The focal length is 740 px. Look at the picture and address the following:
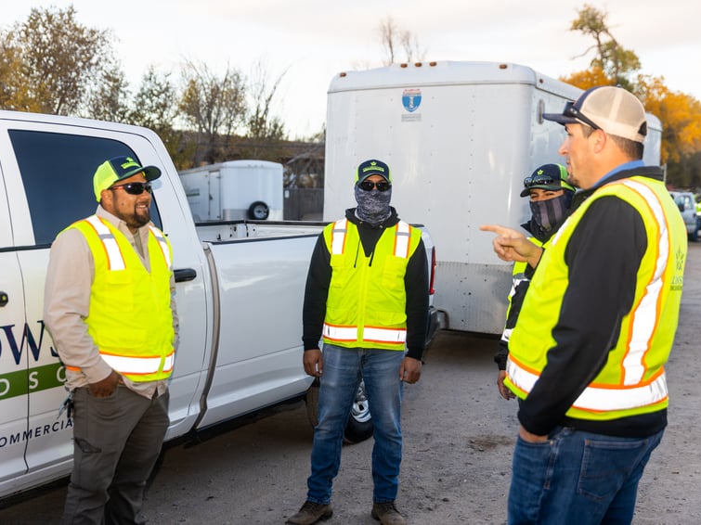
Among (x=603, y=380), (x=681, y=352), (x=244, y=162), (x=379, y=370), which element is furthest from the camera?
(x=244, y=162)

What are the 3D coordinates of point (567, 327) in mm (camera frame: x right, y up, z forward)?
(581, -175, 1984)

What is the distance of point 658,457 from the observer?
5.22 m

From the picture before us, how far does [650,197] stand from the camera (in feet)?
6.70

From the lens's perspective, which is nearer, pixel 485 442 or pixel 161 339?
pixel 161 339

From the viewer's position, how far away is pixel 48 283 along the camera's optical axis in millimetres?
2876

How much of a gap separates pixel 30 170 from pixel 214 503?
2221 millimetres

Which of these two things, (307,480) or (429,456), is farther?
(429,456)

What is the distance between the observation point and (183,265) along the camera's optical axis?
3849 mm

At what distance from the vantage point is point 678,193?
30446 millimetres

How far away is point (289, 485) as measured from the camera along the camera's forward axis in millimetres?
4648

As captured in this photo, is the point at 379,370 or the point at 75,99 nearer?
the point at 379,370

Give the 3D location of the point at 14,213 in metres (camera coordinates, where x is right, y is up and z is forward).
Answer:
(-1.43, 0.21, 3.15)

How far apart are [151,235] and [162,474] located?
2185 millimetres

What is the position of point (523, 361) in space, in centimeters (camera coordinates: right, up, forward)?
(51, -29, 220)

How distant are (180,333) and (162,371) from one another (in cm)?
67

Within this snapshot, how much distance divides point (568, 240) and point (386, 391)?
2.10 metres

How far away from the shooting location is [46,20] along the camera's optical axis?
20.9m

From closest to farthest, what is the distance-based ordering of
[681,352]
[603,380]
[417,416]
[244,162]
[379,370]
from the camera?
[603,380] < [379,370] < [417,416] < [681,352] < [244,162]

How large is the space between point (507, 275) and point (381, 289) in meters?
3.96

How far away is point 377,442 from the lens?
13.3 ft

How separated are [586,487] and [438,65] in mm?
6396

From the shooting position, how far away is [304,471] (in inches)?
193
